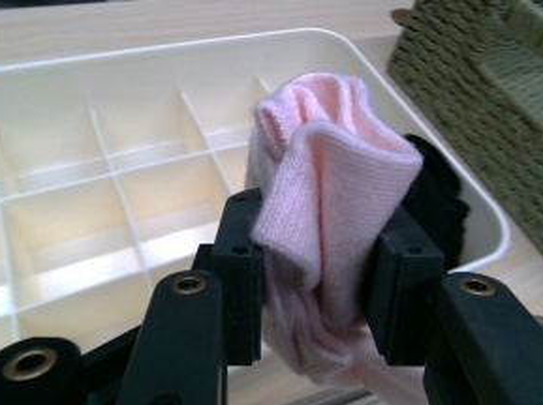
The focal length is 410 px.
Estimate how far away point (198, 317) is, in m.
0.065
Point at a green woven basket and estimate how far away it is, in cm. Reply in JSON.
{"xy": [540, 79], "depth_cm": 44.2}
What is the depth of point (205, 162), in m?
0.246
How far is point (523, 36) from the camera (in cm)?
26.9
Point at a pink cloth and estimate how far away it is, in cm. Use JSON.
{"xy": [333, 164], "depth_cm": 8.4}
